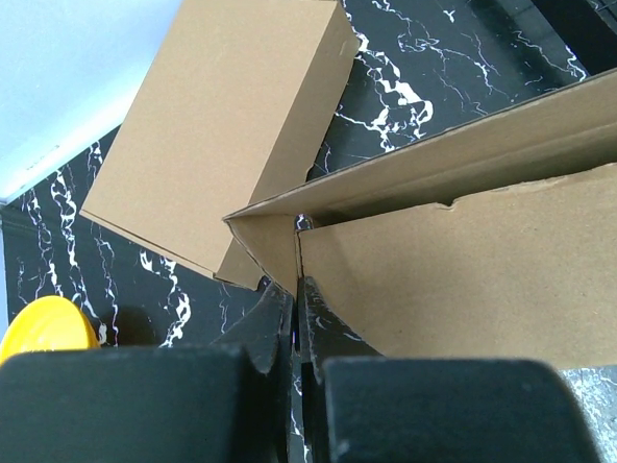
camera depth of the surface at (6,95) ... 443 mm
camera depth of the surface at (368,322) ... 159 mm
the surface at (218,78) depth estimate ... 369 mm
